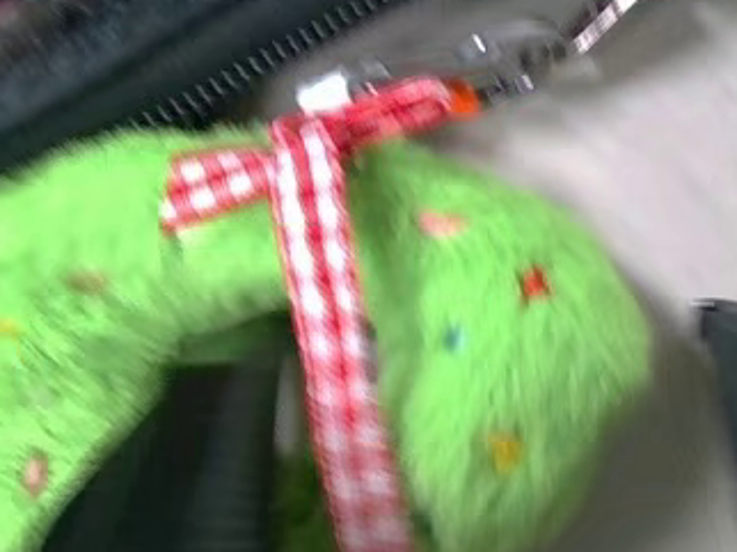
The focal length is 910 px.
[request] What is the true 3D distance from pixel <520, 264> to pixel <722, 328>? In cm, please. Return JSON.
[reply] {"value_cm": 2.2}
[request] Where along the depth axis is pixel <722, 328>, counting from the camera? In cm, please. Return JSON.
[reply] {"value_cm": 9.2}
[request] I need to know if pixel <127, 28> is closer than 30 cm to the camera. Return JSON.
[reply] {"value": true}
